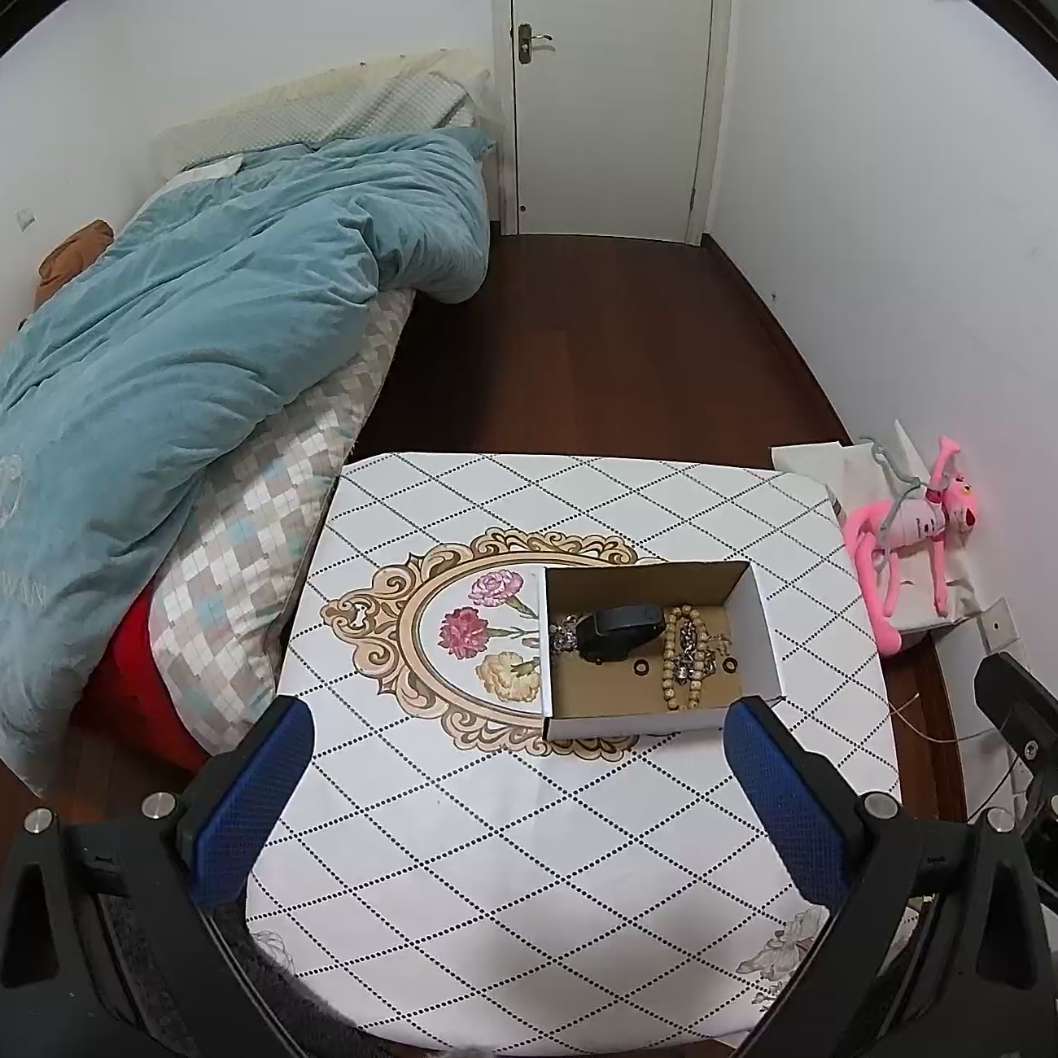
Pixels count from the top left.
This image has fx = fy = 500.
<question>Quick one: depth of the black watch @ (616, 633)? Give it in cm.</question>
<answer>Approximately 38.4 centimeters</answer>
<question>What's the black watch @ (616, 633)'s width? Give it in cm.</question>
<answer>Approximately 7.3 centimeters</answer>
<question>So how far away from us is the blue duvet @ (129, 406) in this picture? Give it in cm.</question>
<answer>Approximately 36.2 centimeters</answer>
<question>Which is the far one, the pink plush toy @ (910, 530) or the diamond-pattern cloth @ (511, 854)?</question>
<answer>The pink plush toy</answer>
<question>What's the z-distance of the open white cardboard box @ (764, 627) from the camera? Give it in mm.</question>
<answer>Approximately 358 millimeters</answer>
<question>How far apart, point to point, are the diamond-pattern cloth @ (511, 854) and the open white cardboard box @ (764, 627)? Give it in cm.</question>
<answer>Approximately 26.3 centimeters</answer>
